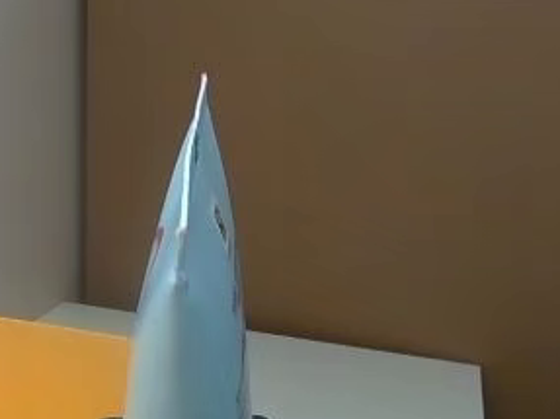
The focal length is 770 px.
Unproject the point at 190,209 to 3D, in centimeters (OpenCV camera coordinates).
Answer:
(-1.5, 0.0, 13.1)

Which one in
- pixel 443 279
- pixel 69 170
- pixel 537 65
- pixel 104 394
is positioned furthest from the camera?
pixel 69 170

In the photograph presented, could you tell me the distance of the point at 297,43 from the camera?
0.85 meters

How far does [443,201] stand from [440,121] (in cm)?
8.2

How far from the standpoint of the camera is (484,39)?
2.634 ft

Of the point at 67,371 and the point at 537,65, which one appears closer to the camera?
the point at 67,371

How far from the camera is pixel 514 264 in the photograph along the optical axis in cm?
83.4

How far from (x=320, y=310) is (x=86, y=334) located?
0.41 m

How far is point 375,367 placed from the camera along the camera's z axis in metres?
0.85

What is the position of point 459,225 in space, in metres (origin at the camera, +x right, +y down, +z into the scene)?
(0.184, 0.019, 0.842)

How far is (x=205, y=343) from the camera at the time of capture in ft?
0.39

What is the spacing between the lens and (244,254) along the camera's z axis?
0.91m

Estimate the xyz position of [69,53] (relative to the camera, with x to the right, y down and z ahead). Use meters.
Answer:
(-0.246, -0.183, 0.896)

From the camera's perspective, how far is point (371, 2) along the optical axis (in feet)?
2.71

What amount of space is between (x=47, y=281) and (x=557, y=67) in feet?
1.94

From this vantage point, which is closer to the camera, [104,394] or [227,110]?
[104,394]

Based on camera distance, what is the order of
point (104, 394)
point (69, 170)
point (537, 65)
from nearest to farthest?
point (104, 394), point (537, 65), point (69, 170)

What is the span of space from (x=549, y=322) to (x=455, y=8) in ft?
1.09

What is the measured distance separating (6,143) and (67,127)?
0.13 m

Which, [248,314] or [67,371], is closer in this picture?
[67,371]

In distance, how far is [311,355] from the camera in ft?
2.86

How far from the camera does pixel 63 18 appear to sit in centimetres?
87.2

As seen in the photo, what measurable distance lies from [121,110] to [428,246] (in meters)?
0.39
